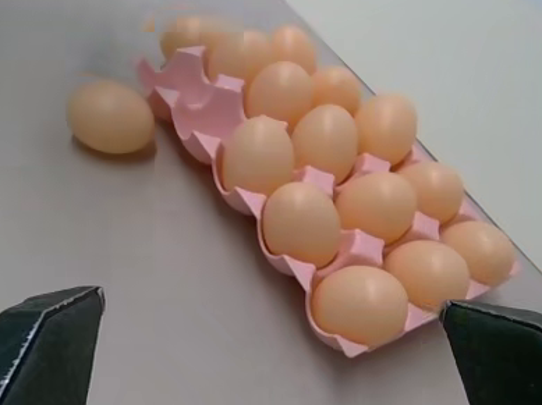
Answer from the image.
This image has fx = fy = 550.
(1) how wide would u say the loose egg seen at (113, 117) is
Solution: It's about 4.8 centimetres across.
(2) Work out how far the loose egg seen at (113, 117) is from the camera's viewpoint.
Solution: It's about 29.3 centimetres away.
